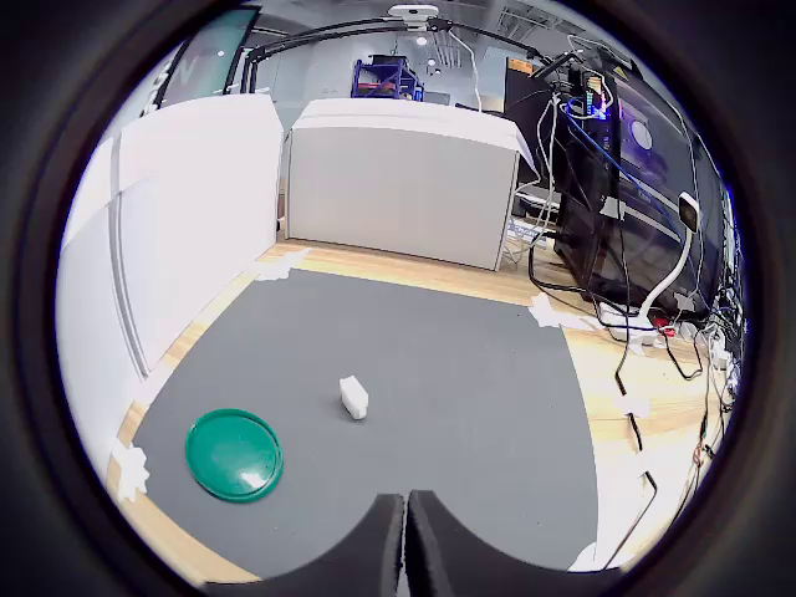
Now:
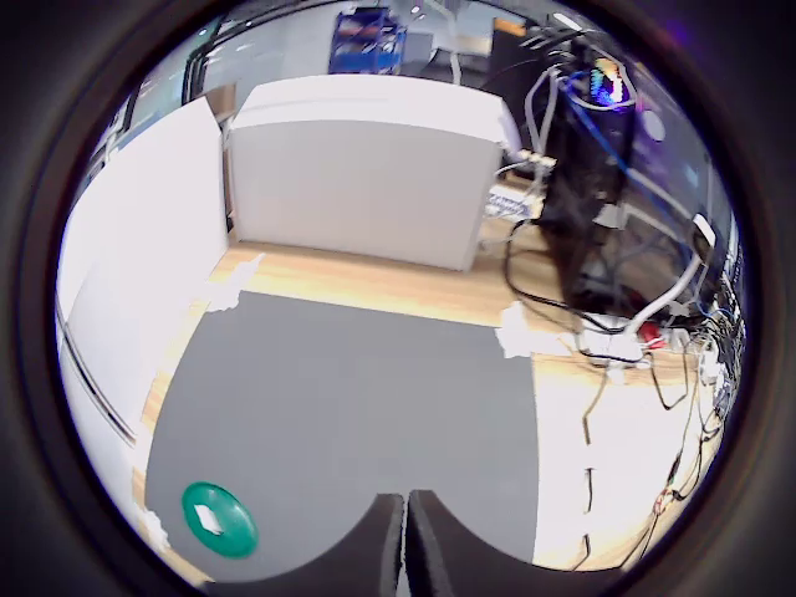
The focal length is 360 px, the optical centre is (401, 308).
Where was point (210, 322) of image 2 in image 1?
[257, 289]
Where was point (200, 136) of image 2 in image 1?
[263, 125]
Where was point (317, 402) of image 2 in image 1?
[367, 347]
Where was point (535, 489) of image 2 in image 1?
[584, 425]
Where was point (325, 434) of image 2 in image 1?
[374, 371]
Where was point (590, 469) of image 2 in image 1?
[631, 414]
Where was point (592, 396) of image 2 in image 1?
[620, 358]
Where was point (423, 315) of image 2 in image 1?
[462, 295]
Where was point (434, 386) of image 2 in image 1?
[478, 341]
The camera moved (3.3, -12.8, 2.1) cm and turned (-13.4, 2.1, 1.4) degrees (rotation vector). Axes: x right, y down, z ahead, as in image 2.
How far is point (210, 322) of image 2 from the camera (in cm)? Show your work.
Same point in image 1: (257, 289)
Lens distortion: too large to triangulate
Estimated depth ≈ 36.2 cm
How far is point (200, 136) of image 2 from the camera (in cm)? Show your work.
Same point in image 1: (263, 125)
Lens distortion: too large to triangulate
Estimated depth ≈ 29.4 cm
